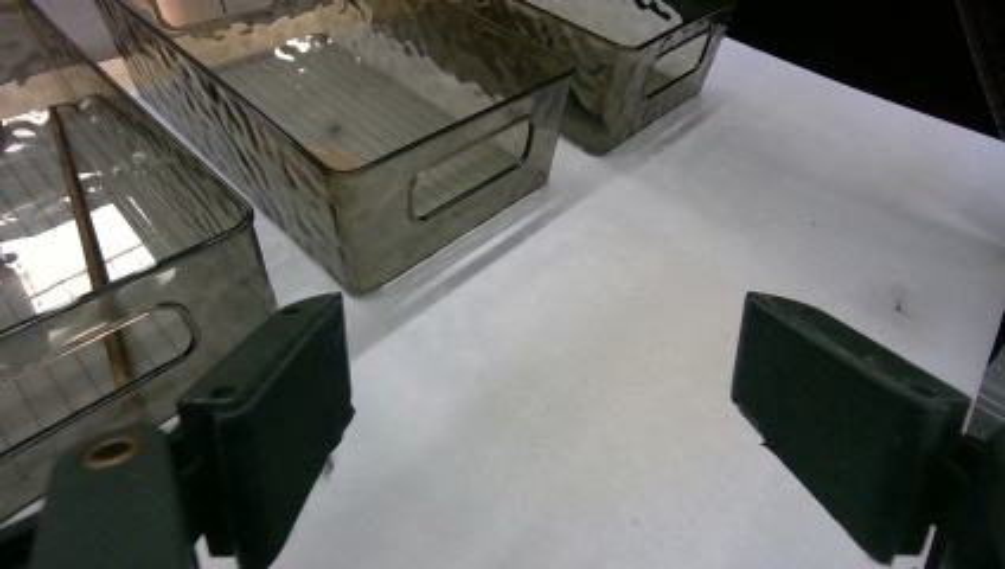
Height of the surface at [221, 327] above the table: 36 mm
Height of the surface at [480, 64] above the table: 50 mm
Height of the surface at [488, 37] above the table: 69 mm
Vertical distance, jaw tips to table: 114 mm
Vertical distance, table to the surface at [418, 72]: 20 mm
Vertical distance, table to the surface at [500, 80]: 47 mm
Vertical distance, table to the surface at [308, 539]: 0 mm
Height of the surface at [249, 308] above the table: 37 mm
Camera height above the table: 203 mm
